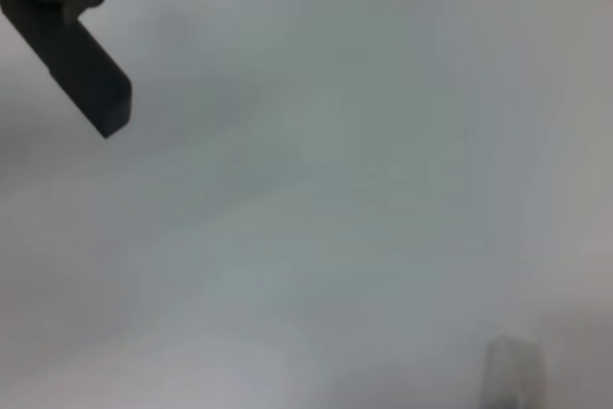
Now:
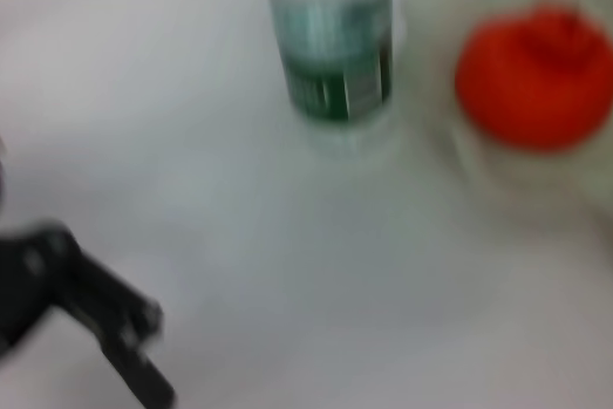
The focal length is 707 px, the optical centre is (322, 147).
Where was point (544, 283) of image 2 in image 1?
out of view
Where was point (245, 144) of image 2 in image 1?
out of view
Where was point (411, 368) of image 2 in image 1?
[452, 108]
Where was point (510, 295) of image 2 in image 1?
[608, 20]
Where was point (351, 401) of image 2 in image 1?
[357, 144]
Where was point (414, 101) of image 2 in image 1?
out of view
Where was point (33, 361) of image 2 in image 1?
out of view
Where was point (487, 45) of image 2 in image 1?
out of view
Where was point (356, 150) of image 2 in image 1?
out of view
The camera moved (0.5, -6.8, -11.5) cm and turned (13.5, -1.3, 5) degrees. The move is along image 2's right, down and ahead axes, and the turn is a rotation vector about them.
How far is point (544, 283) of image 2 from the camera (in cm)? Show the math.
Match in image 1: out of view, so can't triangulate
Depth ≈ 35.4 cm
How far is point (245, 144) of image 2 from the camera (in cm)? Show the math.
Match in image 1: out of view, so can't triangulate
Depth ≈ 42.3 cm
